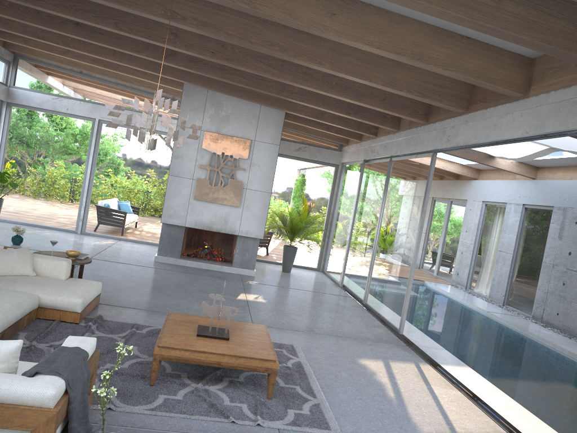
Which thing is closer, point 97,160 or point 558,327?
point 558,327

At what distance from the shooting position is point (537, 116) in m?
4.76

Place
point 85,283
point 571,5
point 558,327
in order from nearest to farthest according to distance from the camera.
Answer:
point 571,5 < point 85,283 < point 558,327

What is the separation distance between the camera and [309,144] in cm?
1218

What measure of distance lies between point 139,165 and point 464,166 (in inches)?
348

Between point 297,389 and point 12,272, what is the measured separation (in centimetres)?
346

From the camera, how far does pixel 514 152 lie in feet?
32.9

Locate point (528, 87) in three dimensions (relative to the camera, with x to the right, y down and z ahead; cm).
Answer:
(238, -128, 496)

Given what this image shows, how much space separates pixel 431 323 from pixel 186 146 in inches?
222

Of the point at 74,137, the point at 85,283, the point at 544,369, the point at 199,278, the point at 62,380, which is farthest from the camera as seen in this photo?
the point at 74,137

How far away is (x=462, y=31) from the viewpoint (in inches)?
188

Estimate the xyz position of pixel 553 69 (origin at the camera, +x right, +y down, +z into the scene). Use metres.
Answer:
(2.45, -1.35, 4.61)

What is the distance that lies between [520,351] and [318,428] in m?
5.39

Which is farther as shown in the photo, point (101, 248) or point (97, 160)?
point (97, 160)

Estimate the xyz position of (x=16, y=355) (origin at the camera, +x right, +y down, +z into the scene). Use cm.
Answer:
(-154, 79, 282)

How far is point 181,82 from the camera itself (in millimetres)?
10086

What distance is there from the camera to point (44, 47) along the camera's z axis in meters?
9.68

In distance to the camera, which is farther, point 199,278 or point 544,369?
point 199,278

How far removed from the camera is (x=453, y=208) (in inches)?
606

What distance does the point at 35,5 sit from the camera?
6.46 meters

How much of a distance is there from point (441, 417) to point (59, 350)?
332 centimetres

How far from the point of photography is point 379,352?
6.31m

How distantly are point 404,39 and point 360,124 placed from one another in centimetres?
481
